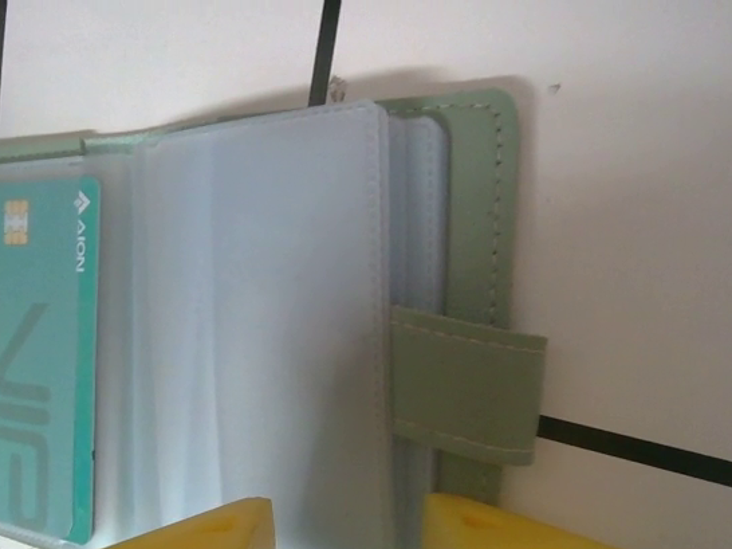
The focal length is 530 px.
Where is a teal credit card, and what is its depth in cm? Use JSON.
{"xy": [19, 244], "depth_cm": 12.9}
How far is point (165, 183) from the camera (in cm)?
11.4
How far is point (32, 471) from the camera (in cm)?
13.1
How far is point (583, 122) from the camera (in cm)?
8.8
